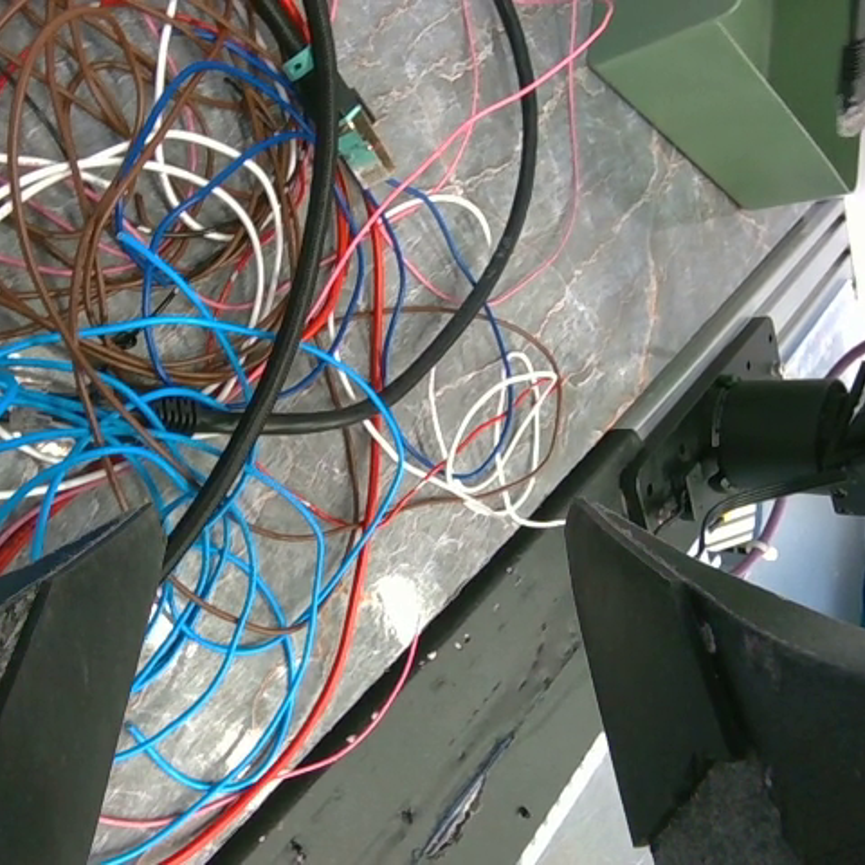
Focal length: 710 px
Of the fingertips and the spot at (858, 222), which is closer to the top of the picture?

The spot at (858, 222)

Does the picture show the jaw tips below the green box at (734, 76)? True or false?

True

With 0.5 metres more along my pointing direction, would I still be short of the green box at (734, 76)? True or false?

False

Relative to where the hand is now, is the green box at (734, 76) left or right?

Right

